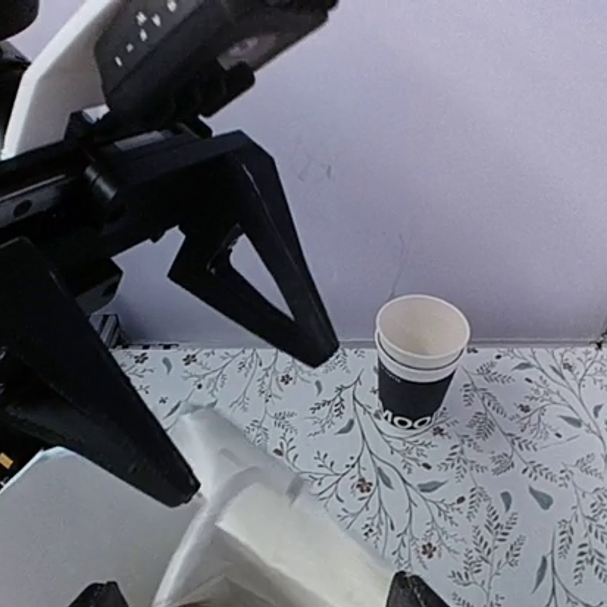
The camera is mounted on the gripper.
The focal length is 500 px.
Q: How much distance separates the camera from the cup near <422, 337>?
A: about 43.8 centimetres
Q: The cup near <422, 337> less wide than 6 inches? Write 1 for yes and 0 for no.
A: 1
